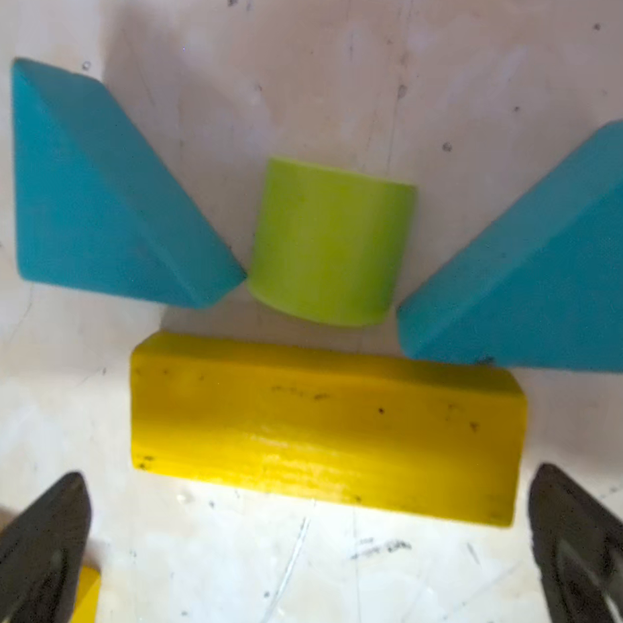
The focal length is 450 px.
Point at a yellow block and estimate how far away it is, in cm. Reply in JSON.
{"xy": [385, 432], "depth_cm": 10.0}
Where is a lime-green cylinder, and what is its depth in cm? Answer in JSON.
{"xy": [330, 234], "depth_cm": 9.4}
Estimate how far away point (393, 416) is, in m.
0.099
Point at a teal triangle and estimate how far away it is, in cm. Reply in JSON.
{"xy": [112, 229], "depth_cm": 8.7}
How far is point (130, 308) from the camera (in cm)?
12.1
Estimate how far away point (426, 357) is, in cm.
8.1
